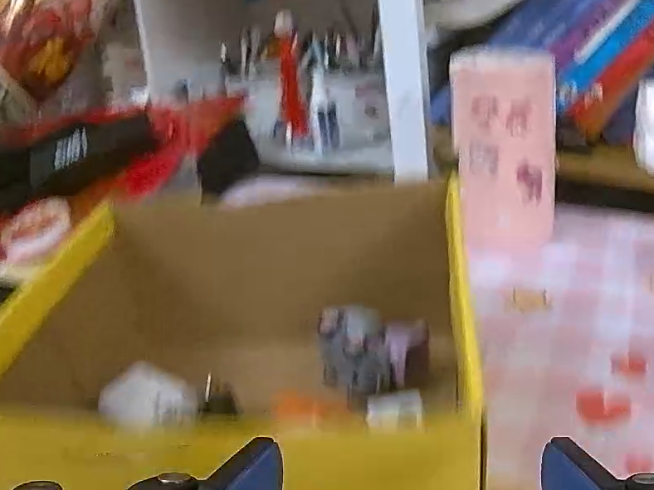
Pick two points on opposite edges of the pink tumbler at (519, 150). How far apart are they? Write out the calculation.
True size ≈ 8.2 cm
Endpoints: (456, 152), (555, 150)
Apparent size = √((555 - 456)² + (152 - 150)²) = 99 px
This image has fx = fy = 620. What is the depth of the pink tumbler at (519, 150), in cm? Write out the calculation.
Depth = focal length × true size / apparent size = 620 × 8.2 / 99 = 51.4 cm
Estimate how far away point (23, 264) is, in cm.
54.4
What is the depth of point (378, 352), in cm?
35.4
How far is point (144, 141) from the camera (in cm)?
63.8
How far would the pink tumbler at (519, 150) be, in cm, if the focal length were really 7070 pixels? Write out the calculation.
Depth = focal length × true size / apparent size = 7070 × 8.2 / 99 = 585.6 cm
